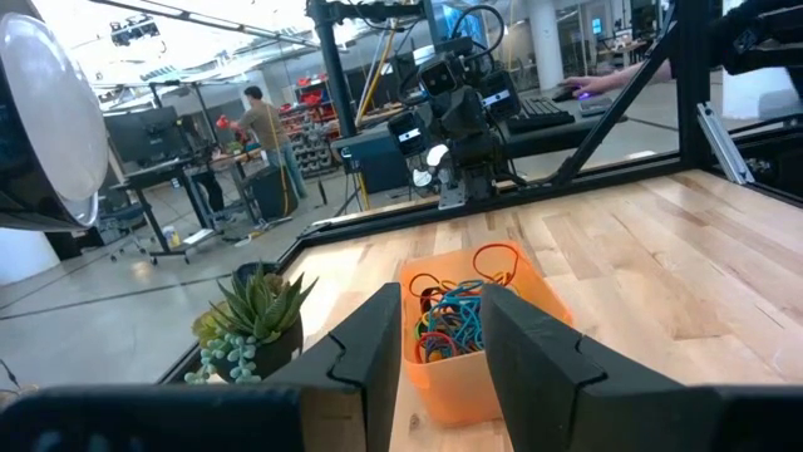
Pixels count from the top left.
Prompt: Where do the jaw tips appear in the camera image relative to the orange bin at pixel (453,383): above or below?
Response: Above

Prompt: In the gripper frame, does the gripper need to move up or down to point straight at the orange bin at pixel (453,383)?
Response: Down

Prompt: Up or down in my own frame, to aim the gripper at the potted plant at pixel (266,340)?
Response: Down

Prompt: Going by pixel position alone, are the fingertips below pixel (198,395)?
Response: No

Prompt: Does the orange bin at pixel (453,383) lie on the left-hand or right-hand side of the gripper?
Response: Right

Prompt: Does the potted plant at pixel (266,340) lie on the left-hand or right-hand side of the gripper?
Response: Left

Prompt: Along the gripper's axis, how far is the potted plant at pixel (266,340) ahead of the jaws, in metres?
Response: 0.186 metres

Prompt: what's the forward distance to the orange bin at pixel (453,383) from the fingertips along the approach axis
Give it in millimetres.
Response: 102 millimetres

